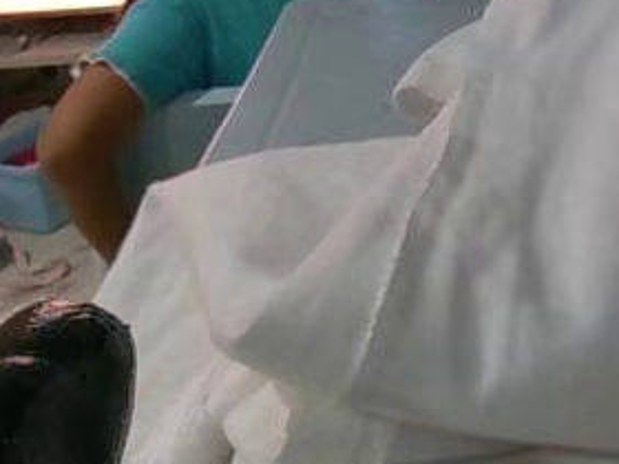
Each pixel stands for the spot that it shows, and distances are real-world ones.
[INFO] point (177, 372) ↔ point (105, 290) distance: 38 mm.
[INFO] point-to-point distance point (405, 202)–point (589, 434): 57 mm.
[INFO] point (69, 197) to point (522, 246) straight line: 781 mm.
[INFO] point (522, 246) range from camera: 171 mm.
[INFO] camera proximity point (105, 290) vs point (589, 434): Point (589, 434).
